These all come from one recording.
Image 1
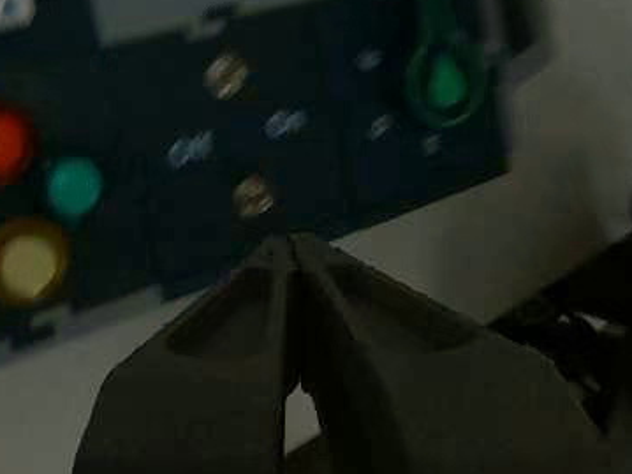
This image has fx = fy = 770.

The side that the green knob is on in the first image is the left.
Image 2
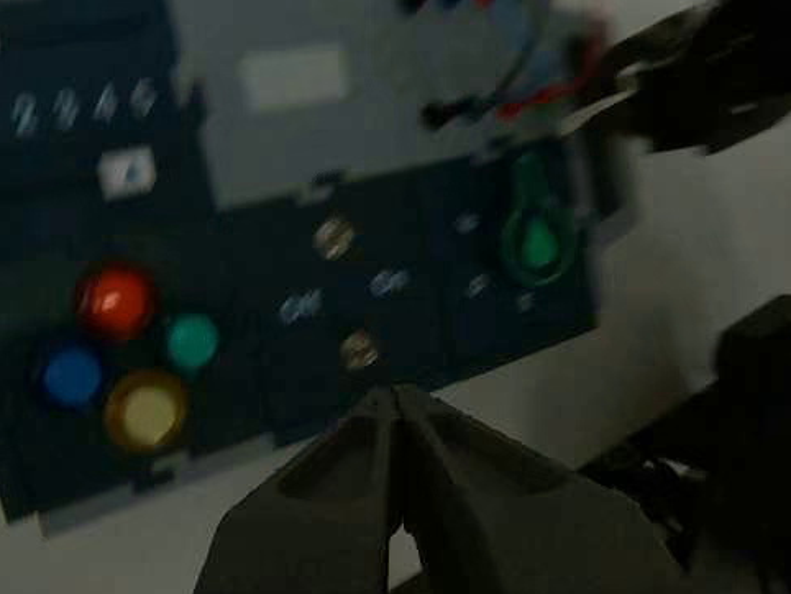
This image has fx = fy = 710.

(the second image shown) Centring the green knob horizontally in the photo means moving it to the right.
